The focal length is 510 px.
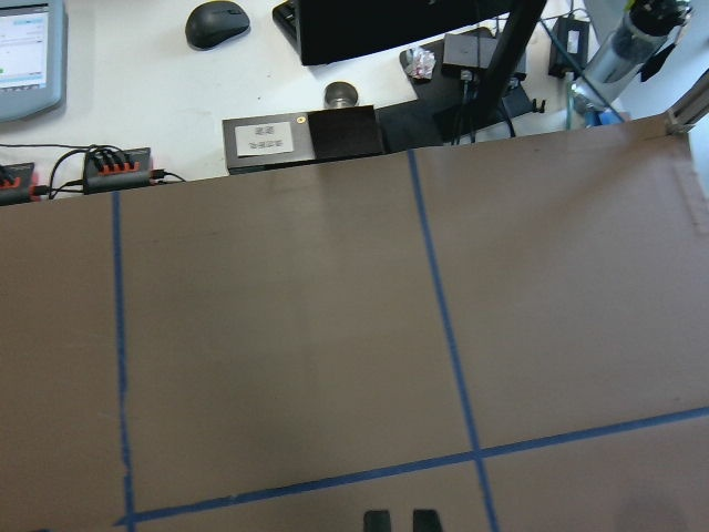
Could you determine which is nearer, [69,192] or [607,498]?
[607,498]

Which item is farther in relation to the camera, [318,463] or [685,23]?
[685,23]

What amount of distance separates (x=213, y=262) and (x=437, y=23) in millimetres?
447

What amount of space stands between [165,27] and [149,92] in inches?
5.17

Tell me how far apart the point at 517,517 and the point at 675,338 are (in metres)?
0.302

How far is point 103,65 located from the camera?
0.852 metres

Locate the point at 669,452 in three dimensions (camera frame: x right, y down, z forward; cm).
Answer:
(37.5, 22.5, 61.0)

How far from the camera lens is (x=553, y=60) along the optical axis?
872 mm

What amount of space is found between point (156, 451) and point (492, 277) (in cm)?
45.8

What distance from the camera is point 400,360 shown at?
2.066 feet

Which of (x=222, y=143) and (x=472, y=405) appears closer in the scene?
(x=472, y=405)

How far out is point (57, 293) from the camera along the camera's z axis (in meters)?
0.638

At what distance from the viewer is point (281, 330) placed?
634mm

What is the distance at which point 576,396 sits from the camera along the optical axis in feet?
2.053

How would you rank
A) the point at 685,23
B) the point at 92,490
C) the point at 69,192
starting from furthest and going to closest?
the point at 69,192 → the point at 685,23 → the point at 92,490

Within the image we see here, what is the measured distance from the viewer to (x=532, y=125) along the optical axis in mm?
845

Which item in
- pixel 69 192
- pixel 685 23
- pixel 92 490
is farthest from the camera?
pixel 69 192

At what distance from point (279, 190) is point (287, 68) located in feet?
0.958

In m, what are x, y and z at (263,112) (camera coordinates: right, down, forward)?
(-0.152, -0.248, 0.837)

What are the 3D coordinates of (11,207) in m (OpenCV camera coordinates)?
(-0.450, -0.074, 0.668)

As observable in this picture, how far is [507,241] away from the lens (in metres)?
0.680

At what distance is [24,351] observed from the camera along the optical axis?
0.616 m

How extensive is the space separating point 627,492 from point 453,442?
21.0 centimetres
